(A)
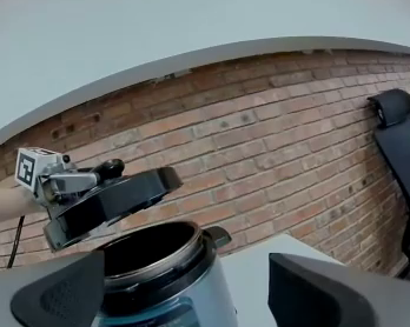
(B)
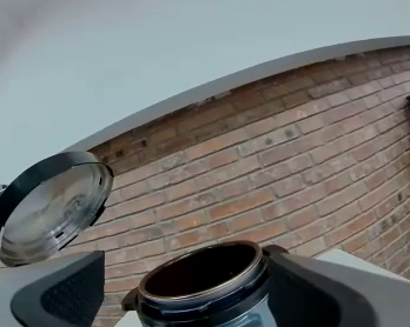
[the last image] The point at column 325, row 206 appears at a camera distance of 58 cm.
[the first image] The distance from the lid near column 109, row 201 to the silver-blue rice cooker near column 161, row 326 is 15 cm.
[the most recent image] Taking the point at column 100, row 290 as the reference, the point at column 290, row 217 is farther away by 52 cm.
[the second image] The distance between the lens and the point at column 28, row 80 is 67 cm.
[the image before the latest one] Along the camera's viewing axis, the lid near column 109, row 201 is 18 cm out.
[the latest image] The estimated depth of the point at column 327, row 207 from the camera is 58 cm.
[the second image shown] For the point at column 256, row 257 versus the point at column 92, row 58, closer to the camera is the point at column 256, row 257.
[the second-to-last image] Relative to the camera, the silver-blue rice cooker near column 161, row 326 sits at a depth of 15 cm.
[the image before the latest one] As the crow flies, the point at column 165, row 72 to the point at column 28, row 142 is 65 cm.
